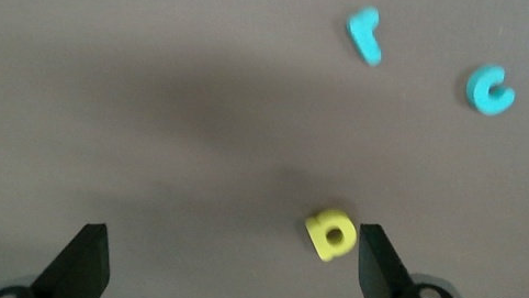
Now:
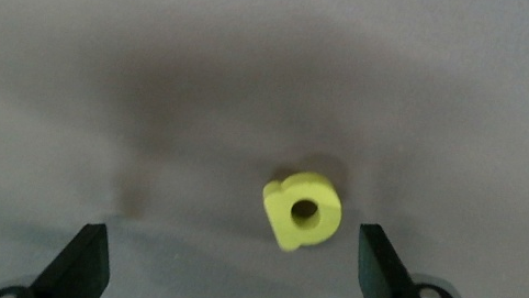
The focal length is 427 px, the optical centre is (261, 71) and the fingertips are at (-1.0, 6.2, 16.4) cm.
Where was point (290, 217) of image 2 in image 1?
[325, 239]
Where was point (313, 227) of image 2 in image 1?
[340, 244]
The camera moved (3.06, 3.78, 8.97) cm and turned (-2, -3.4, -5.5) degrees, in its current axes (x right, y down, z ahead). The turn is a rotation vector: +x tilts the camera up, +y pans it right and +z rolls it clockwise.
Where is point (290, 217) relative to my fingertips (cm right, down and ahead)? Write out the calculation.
Match in image 1: (325, 239)
Lens distortion: small
Corrected for the turn = (325, 239) rotated by (2, 3.4, 5.5) degrees = (334, 230)
Shift in x = 334 - 290 = 44 px
Pixels from centre = 334 - 261 = 73 px
Depth = (focal length * move right - pixels from centre * move ahead) / shift = (427 * 3.06 - 73 * 8.97) / 44 = (1306.62 - 654.81) / 44 = 651.81 / 44 = 14.8 cm
Right of the camera = (x - centre x) * depth / focal length = (290 - 261) * 14.8 / 427 = 1.0 cm
Down from the camera = (y - centre y) * depth / focal length = (217 - 71) * 14.8 / 427 = 5.1 cm
Offset = (right, down, depth) - fingertips = (1.0, 5.1, 14.8) - (-1.0, 6.2, 16.4) = (2.0, -1.1, -1.6) cm
Would closing now pinch that exact spot? maybe
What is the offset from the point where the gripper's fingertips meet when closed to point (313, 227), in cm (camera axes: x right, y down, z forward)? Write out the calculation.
Match in image 1: (340, 244)
Lens distortion: small
Corrected for the turn = (340, 244) rotated by (2, 3.4, 5.5) degrees = (349, 237)
Shift in x = 349 - 313 = 36 px
Pixels from centre = 349 - 261 = 88 px
Depth = (focal length * move right - pixels from centre * move ahead) / shift = (427 * 3.06 - 88 * 8.97) / 36 = (1306.62 - 789.36) / 36 = 517.26 / 36 = 14.4 cm
Right of the camera = (x - centre x) * depth / focal length = (313 - 261) * 14.4 / 427 = 1.8 cm
Down from the camera = (y - centre y) * depth / focal length = (227 - 71) * 14.4 / 427 = 5.3 cm
Offset = (right, down, depth) - fingertips = (1.8, 5.3, 14.4) - (-1.0, 6.2, 16.4) = (2.8, -0.9, -2.0) cm
Would closing now pinch that exact spot? maybe
